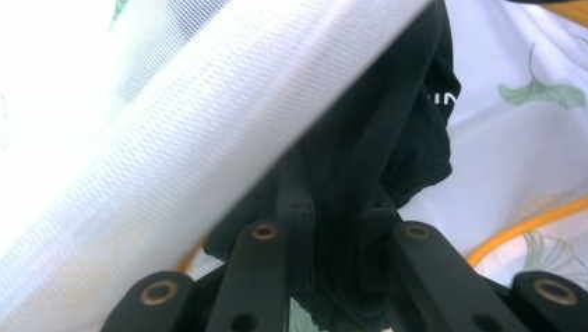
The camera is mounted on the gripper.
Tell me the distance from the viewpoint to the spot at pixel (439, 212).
Its depth is about 16.1 centimetres.
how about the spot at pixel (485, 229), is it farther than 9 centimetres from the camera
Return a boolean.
True
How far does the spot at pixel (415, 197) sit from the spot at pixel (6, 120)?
About 19.1 centimetres apart.
